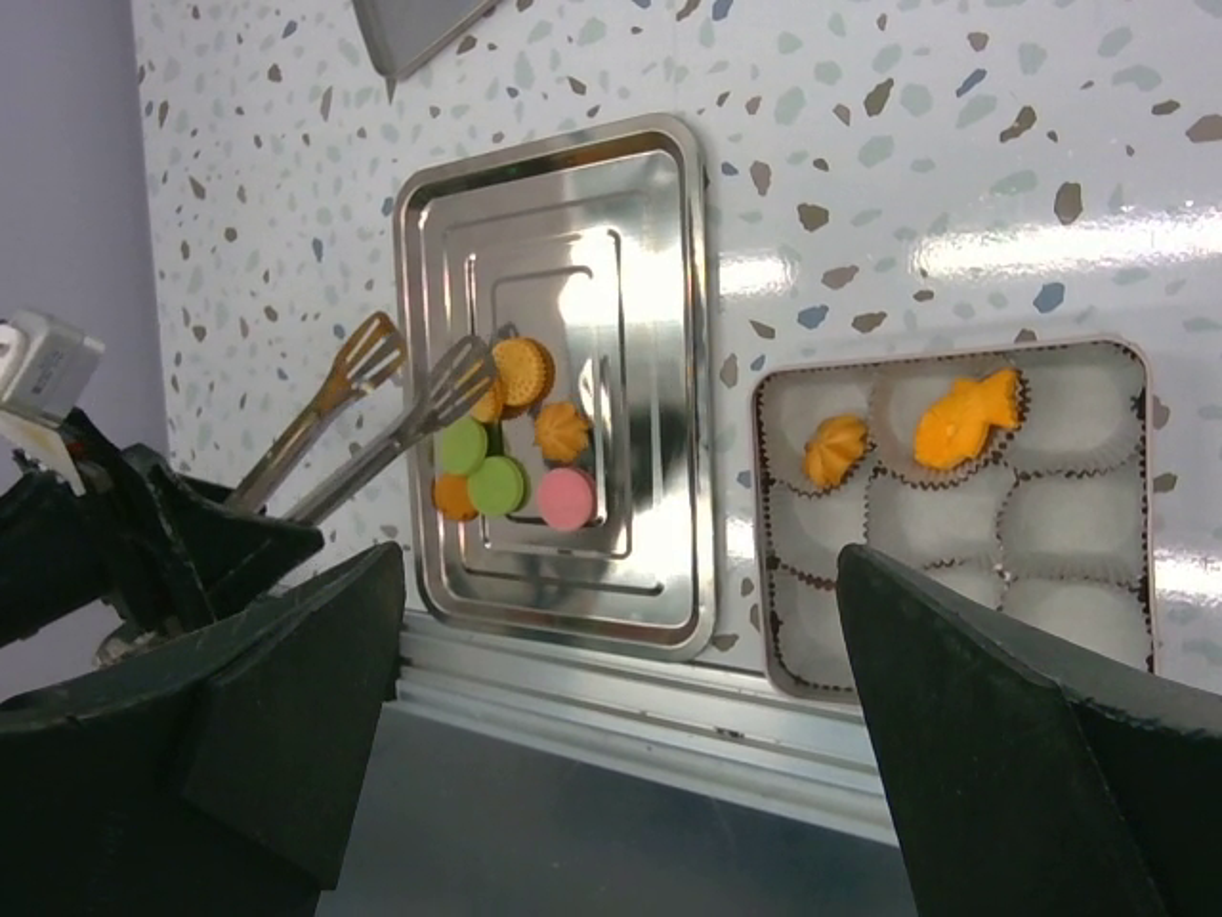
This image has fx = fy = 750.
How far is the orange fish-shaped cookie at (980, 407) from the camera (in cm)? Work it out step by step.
Physical size ≈ 6.2 cm
Endpoints: (914, 457), (1018, 379)
Apparent size = √((1018 − 914)² + (457 − 379)²) = 130 px
Depth = focal length × physical size ÷ apparent size = 750 × 6.2 ÷ 130 = 35.8 cm
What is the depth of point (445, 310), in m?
0.57
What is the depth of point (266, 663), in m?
0.09
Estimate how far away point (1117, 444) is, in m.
0.34
